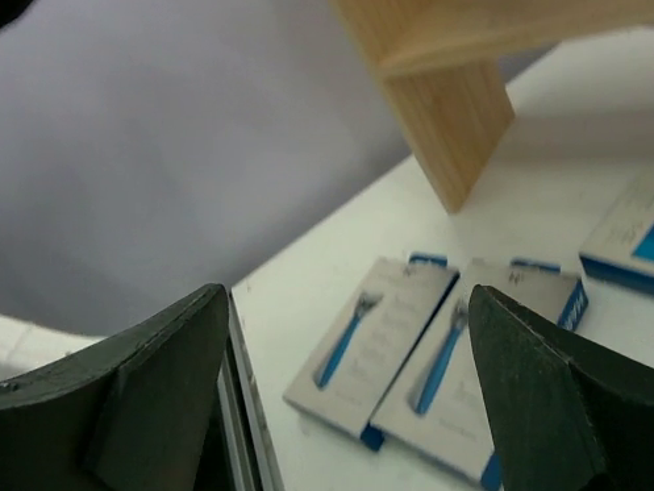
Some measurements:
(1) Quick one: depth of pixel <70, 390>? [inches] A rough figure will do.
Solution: 3 in
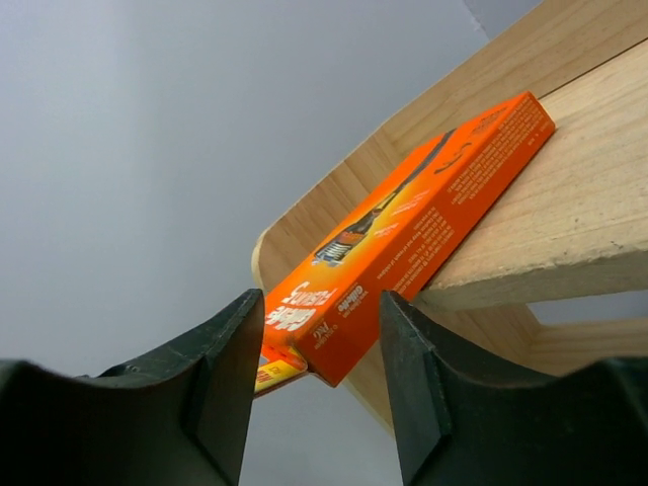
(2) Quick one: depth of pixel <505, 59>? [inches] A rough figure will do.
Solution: 10 in
